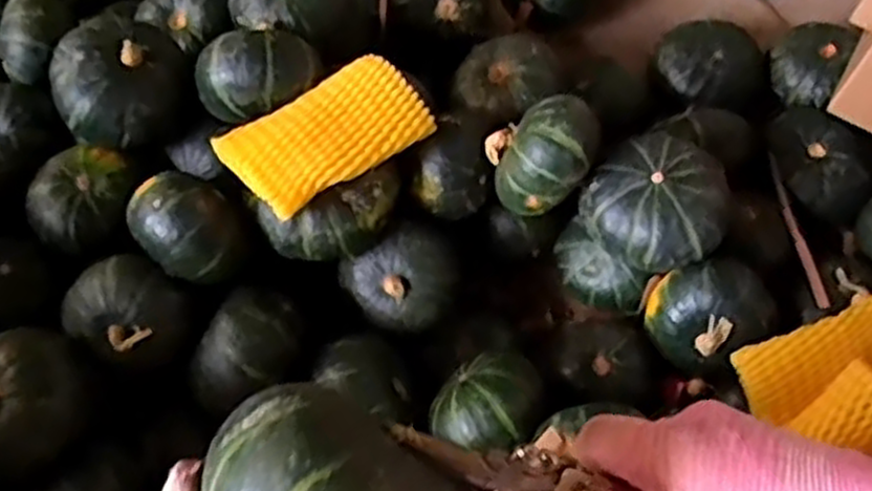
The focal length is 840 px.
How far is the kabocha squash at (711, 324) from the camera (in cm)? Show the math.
Edge pixels: (656, 347), (759, 276)
Physical size ≈ 8.6 cm
Apparent size = √((759 - 656)² + (347 - 276)²) = 125 px
Distance = focal length × physical size / apparent size = 840 × 8.6 / 125 = 57.8 cm
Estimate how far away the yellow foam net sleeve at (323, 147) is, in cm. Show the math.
Edge pixels: (243, 184), (411, 84)
Physical size ≈ 12.4 cm
Apparent size = √((411 - 243)² + (184 - 84)²) = 196 px
Distance = focal length × physical size / apparent size = 840 × 12.4 / 196 = 53.1 cm
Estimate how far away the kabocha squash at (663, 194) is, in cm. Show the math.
Edge pixels: (598, 166), (716, 248)
Physical size ≈ 9.9 cm
Apparent size = √((716 - 598)² + (248 - 166)²) = 144 px
Distance = focal length × physical size / apparent size = 840 × 9.9 / 144 = 57.8 cm
